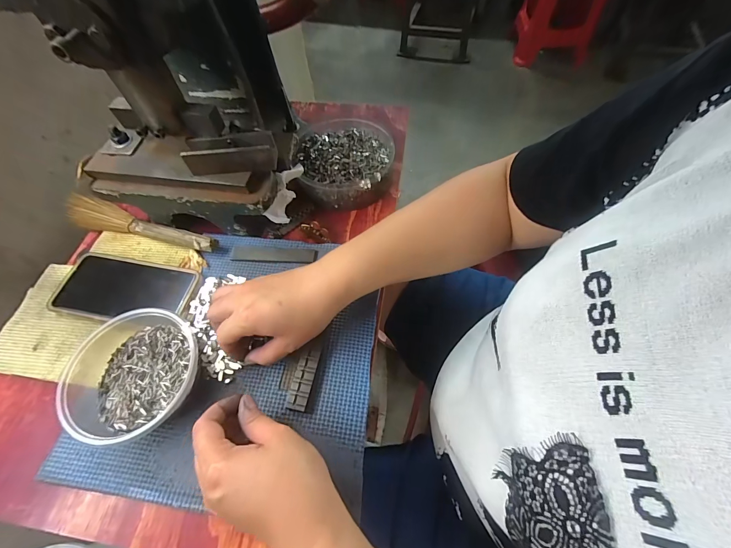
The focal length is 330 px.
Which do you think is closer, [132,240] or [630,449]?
[630,449]

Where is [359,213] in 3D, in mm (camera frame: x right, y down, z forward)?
(-8, -81, 436)

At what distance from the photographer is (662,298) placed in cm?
16.8

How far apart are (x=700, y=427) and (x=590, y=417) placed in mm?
43

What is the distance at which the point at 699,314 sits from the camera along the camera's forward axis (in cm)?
15.6

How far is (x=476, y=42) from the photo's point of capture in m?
2.13

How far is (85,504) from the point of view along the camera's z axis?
28.8cm

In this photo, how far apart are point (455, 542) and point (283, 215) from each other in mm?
417

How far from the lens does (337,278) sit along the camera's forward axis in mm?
294

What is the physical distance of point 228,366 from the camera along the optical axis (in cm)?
32.7

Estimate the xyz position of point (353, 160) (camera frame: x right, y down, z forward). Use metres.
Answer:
(-0.015, -0.146, 0.423)

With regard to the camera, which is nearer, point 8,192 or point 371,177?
point 371,177

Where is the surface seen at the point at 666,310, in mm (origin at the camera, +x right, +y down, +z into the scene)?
(151, 18, 166)

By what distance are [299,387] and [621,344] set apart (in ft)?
0.81

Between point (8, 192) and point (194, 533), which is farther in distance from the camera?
point (8, 192)

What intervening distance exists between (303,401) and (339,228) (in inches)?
8.59

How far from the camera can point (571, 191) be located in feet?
0.80

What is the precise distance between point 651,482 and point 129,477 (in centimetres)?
37.0

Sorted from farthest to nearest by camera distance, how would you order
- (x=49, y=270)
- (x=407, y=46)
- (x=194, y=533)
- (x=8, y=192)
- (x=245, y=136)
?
(x=407, y=46)
(x=8, y=192)
(x=49, y=270)
(x=245, y=136)
(x=194, y=533)

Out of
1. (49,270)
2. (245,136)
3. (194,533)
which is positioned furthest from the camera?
(49,270)

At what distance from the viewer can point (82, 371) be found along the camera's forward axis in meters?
0.33

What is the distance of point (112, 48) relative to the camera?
254 millimetres

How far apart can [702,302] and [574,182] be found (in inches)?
4.59
